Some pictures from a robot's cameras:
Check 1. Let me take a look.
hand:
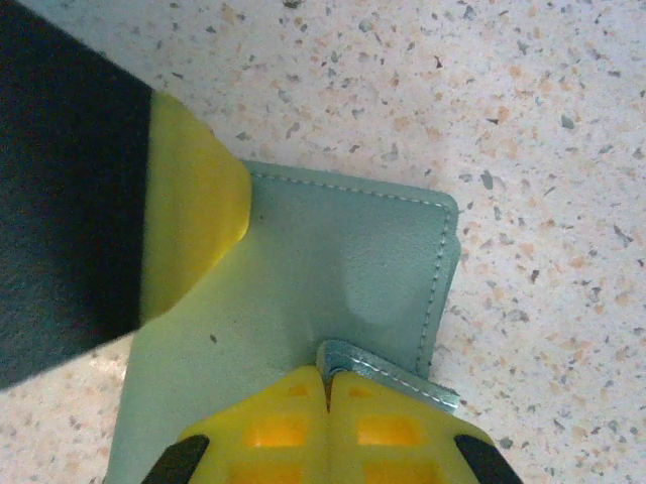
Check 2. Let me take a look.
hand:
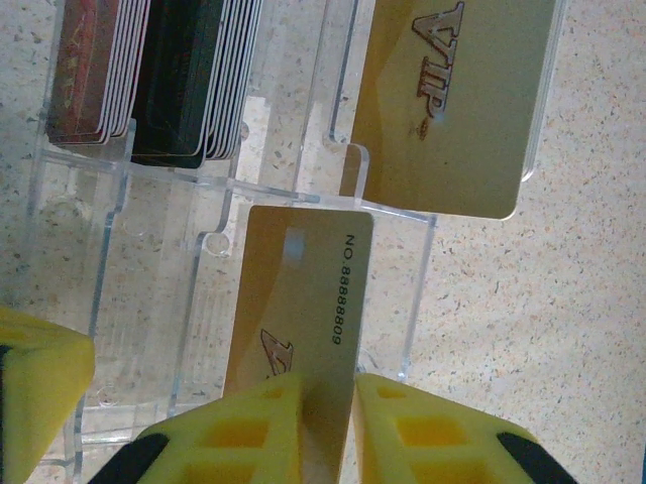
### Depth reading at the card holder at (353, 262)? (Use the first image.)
10.4 cm

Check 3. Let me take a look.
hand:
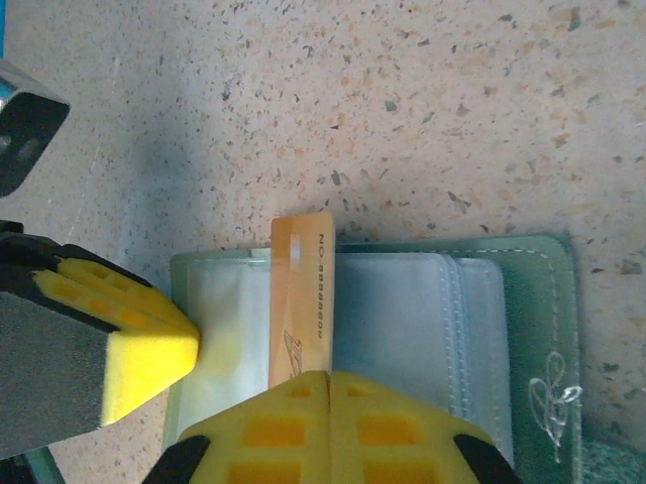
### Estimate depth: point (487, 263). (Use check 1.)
10.8 cm

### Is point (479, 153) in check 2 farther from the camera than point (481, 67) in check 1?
no

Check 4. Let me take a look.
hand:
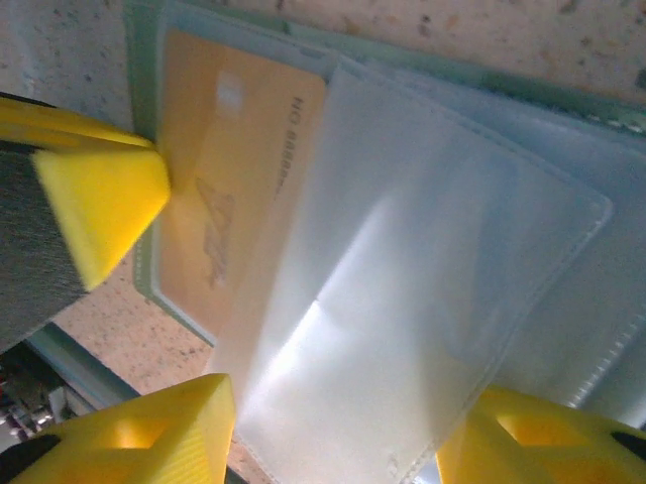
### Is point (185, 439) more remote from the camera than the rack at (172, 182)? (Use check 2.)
no

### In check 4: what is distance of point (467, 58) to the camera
7.4 cm

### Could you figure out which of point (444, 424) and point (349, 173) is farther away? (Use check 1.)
point (349, 173)

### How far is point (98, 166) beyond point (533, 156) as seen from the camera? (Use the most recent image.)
2.2 cm

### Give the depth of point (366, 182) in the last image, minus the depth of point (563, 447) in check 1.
-2.6 cm

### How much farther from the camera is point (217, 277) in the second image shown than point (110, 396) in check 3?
4.4 cm

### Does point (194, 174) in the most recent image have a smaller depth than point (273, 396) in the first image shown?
no

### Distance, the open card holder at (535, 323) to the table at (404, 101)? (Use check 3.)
6.5 cm

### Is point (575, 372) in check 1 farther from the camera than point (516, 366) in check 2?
no

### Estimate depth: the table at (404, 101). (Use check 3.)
10.7 cm

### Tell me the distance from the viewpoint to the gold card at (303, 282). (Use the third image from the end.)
9.6 cm

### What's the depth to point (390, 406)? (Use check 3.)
7.3 cm

